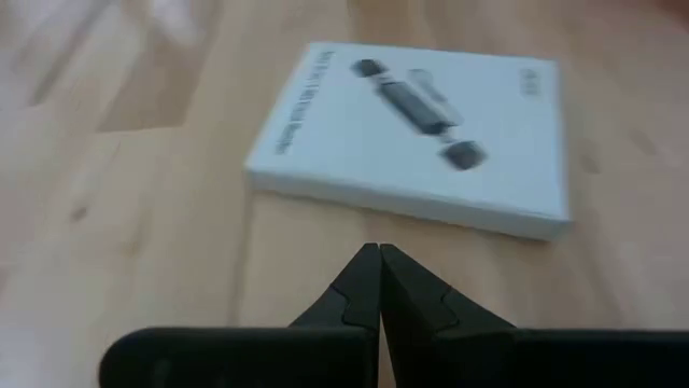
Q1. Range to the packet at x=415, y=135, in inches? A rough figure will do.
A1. 5 inches

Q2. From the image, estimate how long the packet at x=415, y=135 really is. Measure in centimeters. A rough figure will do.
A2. 11 centimeters

